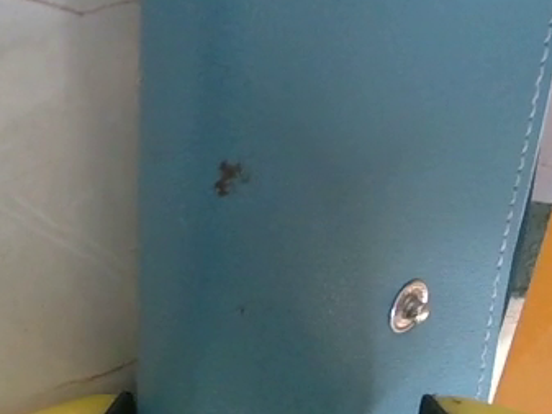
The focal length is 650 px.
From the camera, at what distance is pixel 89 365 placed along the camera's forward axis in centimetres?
8.9

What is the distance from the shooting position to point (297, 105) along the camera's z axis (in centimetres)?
6.9

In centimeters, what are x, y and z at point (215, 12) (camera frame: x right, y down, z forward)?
(-0.6, -1.8, 6.0)

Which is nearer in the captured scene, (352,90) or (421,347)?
(352,90)

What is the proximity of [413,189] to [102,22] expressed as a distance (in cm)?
4.5

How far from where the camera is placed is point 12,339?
0.266 ft

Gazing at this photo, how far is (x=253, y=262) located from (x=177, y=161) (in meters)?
0.015

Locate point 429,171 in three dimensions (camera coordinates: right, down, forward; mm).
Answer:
(21, -5, 88)

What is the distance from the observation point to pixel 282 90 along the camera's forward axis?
0.220 ft

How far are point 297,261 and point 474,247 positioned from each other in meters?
0.037

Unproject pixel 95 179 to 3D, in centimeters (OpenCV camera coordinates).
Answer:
(-2.2, -0.4, 8.0)

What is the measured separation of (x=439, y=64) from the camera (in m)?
0.081

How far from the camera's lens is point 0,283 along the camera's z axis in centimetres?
7.8

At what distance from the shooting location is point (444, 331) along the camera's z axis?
0.105m

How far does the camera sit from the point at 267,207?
0.072m

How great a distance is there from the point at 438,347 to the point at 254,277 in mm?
45

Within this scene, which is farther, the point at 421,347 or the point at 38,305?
the point at 421,347

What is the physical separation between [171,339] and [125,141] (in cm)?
2.5

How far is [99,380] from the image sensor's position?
9.1 cm

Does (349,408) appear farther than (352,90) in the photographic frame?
Yes
